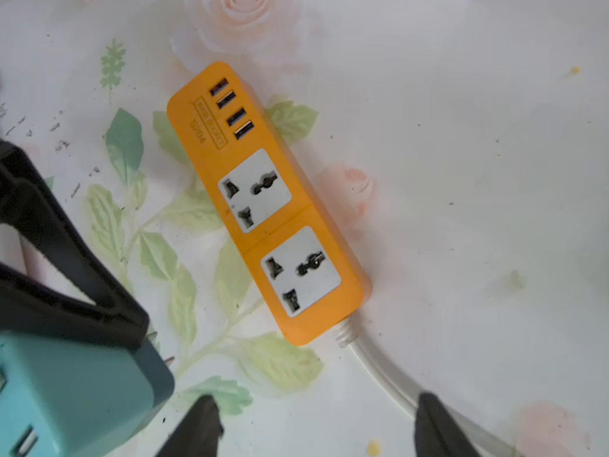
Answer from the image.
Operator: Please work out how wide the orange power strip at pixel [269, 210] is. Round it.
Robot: 2in
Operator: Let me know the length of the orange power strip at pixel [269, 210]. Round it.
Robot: 6in
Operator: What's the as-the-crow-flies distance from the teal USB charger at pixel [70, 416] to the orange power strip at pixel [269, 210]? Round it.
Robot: 5in
